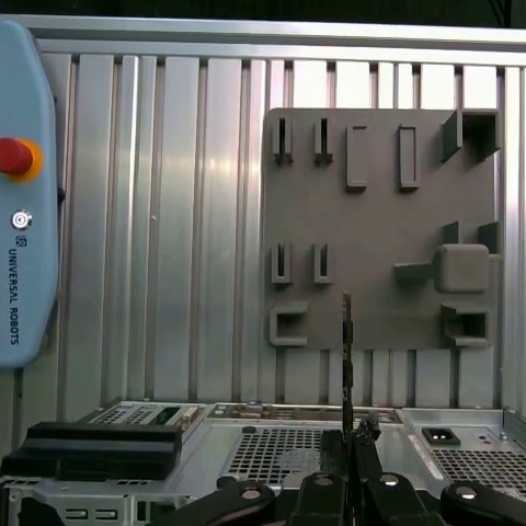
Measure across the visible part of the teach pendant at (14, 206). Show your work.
True size ≈ 28.9 cm
Edges: (14, 23), (14, 367)
Size in the image = 367 - 23 = 344 px
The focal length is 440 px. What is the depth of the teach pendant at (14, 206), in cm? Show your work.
Distance from the camera = focal length × true size / size in the image = 440 × 28.9 / 344 = 37.0 cm
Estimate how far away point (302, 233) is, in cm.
38.9
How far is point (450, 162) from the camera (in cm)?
39.2
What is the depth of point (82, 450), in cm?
24.7
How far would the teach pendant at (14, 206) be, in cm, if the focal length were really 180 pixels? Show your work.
Distance from the camera = focal length × true size / size in the image = 180 × 28.9 / 344 = 15.1 cm
